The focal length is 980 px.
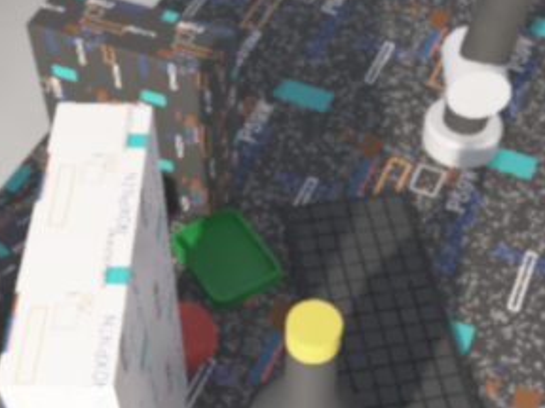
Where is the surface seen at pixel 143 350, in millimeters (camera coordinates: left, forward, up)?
(74, 575, -85)

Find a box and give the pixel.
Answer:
[154, 73]

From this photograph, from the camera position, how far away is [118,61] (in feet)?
2.812

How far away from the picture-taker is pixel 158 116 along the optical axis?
89.1 cm

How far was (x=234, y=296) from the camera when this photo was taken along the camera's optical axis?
0.899 meters

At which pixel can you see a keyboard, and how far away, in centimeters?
(399, 378), 84.0 centimeters

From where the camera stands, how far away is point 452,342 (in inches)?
34.13

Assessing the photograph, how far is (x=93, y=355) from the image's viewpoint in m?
0.484

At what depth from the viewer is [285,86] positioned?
110.0 centimetres

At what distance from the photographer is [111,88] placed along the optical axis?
88.6 centimetres

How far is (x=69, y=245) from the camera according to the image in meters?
0.528

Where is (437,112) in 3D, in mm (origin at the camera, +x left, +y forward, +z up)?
(-175, 1025, 96)
